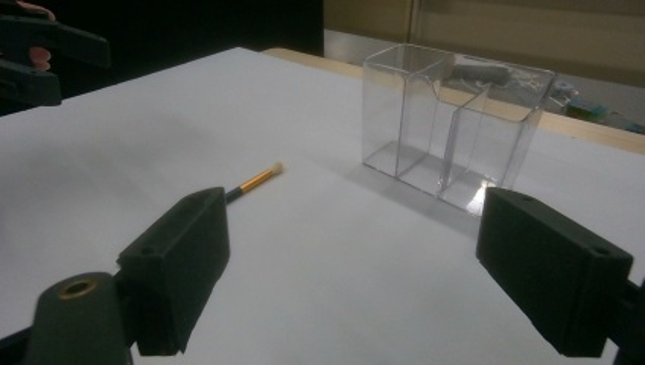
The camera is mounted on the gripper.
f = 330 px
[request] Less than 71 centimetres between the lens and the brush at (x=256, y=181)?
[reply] yes
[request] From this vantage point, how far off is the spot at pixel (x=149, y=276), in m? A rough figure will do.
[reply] It's about 0.06 metres away.
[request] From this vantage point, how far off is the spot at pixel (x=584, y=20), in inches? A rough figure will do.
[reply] Its depth is about 47 inches.
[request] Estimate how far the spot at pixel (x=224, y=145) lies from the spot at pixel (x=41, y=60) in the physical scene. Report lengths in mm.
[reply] About 170 millimetres.
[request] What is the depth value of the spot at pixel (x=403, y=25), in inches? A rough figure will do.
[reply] 65 inches or so.
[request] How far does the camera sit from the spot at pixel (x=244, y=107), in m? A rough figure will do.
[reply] Roughly 0.45 metres.
